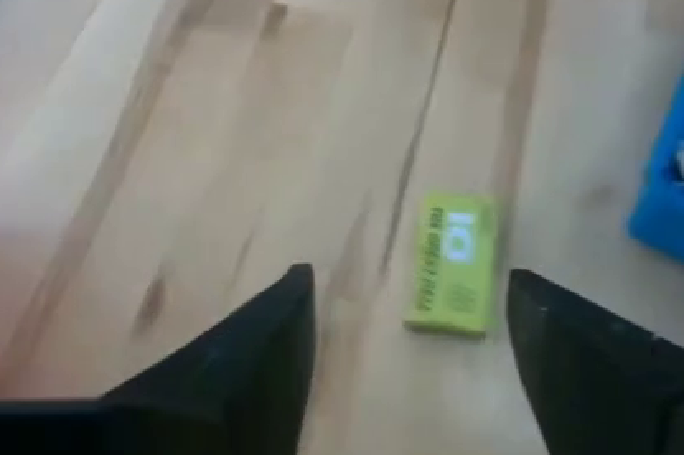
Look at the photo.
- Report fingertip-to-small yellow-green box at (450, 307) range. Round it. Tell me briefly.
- Approximately 4 in.
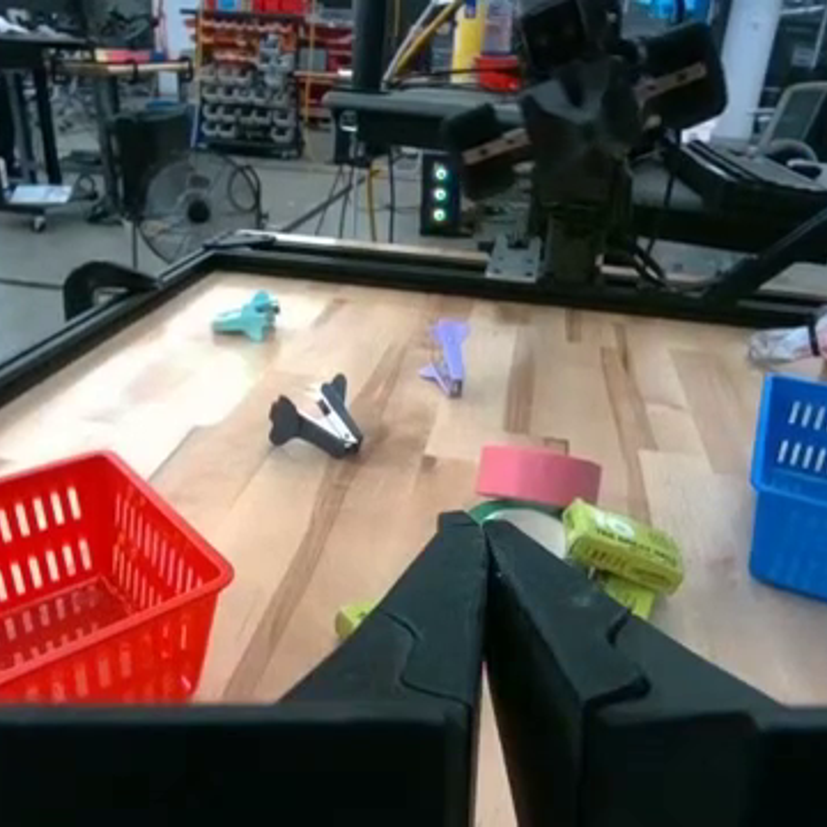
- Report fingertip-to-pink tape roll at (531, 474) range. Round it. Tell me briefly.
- Approximately 10 in.
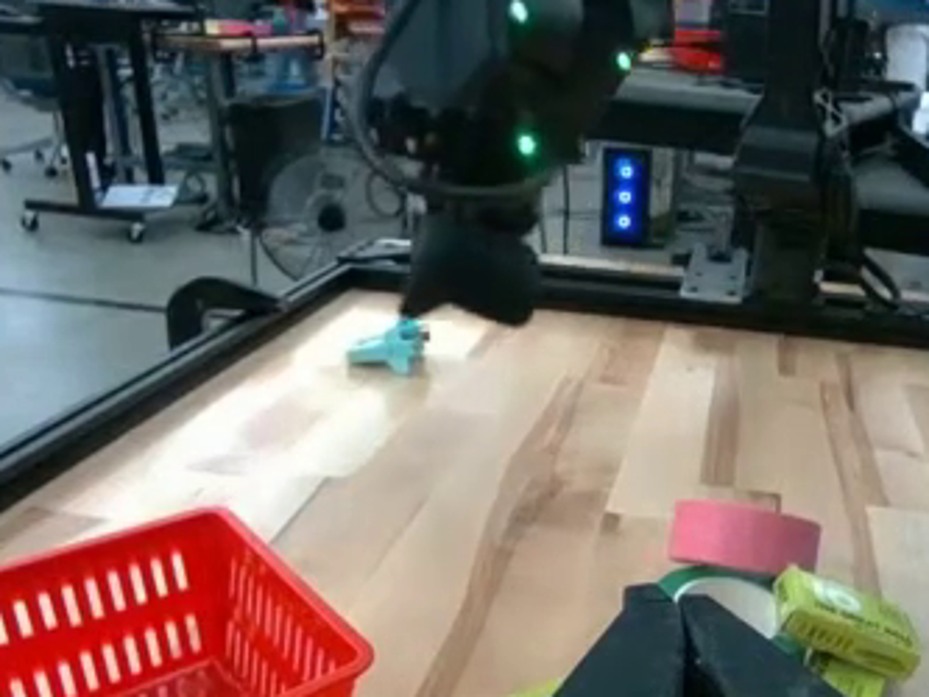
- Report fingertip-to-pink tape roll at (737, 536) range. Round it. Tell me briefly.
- Approximately 10 in.
